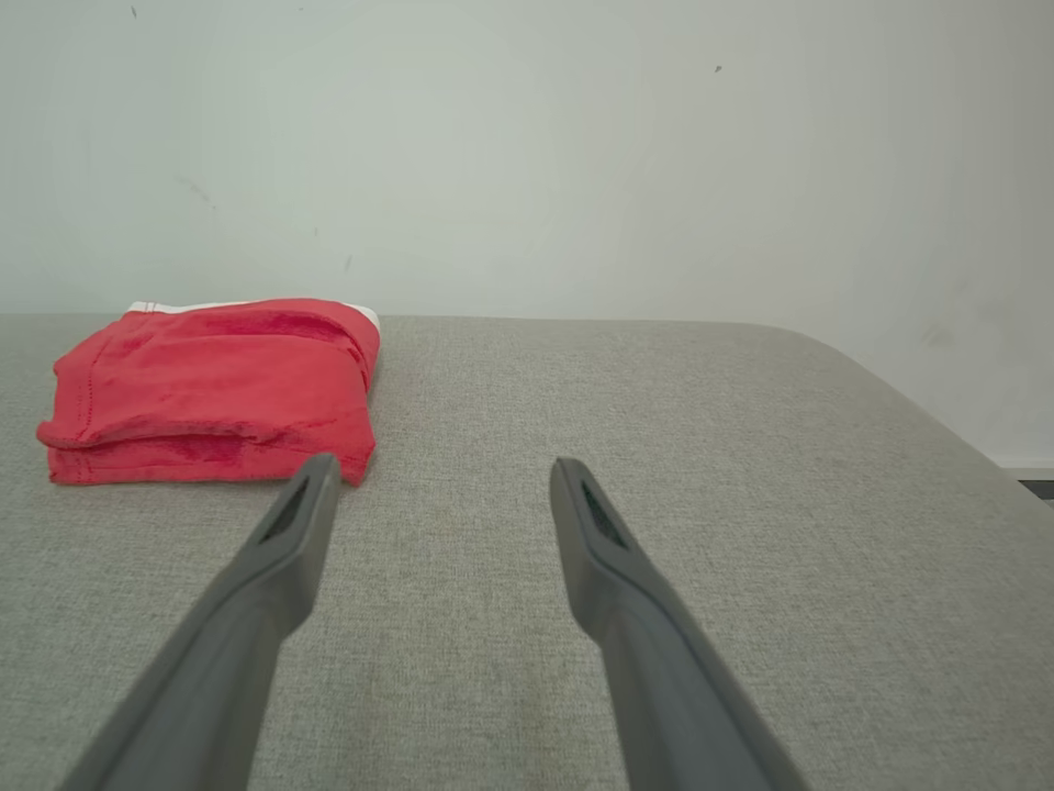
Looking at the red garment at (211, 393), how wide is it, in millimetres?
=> 145 mm
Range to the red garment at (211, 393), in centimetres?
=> 24.3 cm
